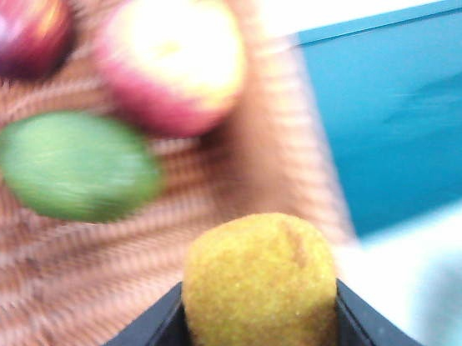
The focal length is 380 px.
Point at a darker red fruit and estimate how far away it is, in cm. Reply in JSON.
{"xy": [26, 34], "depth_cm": 18.8}
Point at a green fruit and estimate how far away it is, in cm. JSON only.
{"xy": [76, 167], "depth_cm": 18.5}
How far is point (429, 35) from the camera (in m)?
0.30
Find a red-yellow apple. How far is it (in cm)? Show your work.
Location: (173, 58)
Opposite edges: (98, 68), (245, 68)
Apparent size = 245 - 98 = 147 px
Actual size ~ 7.3 cm
Depth = focal length * actual size / apparent size = 380 * 7.3 / 147 = 18.9 cm
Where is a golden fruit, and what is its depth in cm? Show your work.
Location: (259, 301)
Opposite edges: (184, 306), (334, 306)
Apparent size = 334 - 184 = 150 px
Actual size ~ 4.1 cm
Depth = focal length * actual size / apparent size = 380 * 4.1 / 150 = 10.4 cm
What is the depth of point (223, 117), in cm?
22.0
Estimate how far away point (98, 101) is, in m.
0.22
